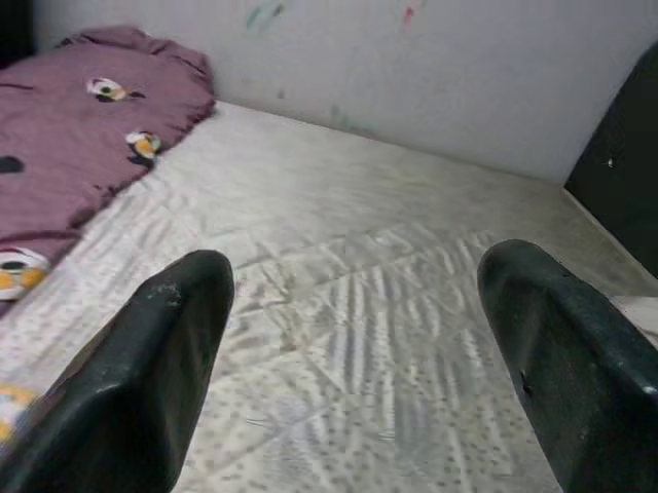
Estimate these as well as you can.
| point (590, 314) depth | 6.8 cm. |
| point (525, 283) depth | 8.3 cm. |
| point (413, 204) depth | 104.7 cm. |
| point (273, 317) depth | 61.5 cm. |
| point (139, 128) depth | 95.6 cm. |
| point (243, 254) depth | 72.4 cm. |
